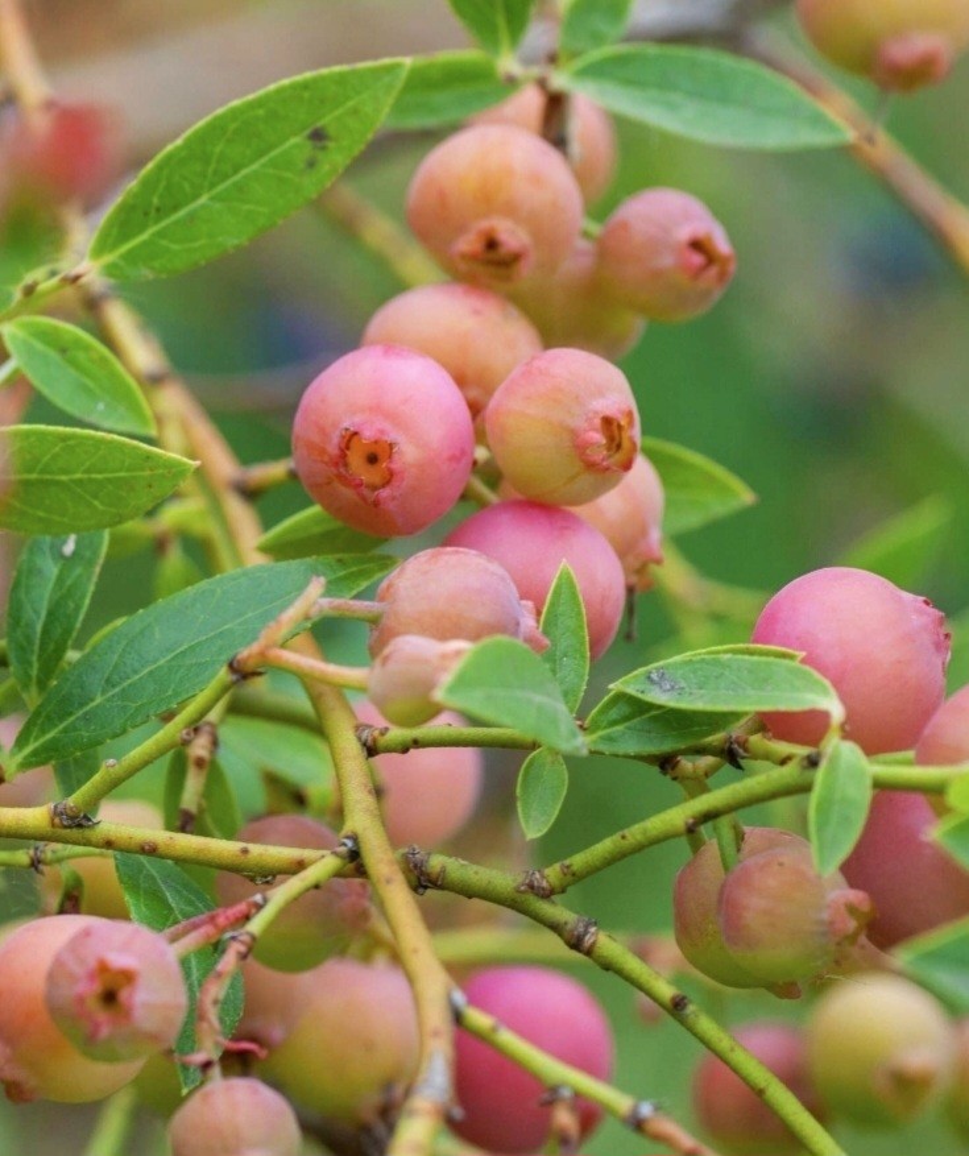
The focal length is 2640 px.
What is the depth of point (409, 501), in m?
0.183
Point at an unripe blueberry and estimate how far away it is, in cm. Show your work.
Position in the image: (860, 655)
Edge pixels: (794, 580), (924, 725)
Size in pixels = √((924 - 794)² + (725 - 580)²) = 195 px
Physical size ≈ 1.3 cm
Depth = focal length · physical size / size in pixels = 2640 · 1.3 / 195 = 17.6 cm
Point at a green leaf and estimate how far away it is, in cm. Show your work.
Position in the image: (173, 654)
Edge pixels: (12, 751), (392, 559)
Size in pixels = √((392 - 12)² + (751 - 559)²) = 426 px
Physical size ≈ 3.0 cm
Depth = focal length · physical size / size in pixels = 2640 · 3.0 / 426 = 18.6 cm
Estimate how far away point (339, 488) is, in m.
0.185
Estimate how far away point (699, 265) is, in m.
0.212
